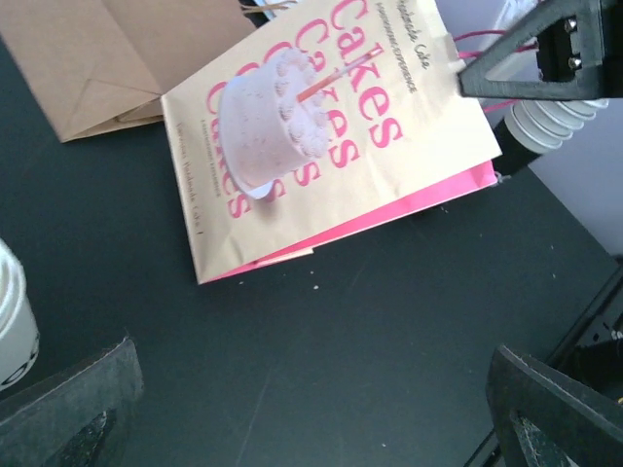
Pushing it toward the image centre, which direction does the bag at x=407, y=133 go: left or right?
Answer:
left
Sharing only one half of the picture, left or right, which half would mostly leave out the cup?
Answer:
right
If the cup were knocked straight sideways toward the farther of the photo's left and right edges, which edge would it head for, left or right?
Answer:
right
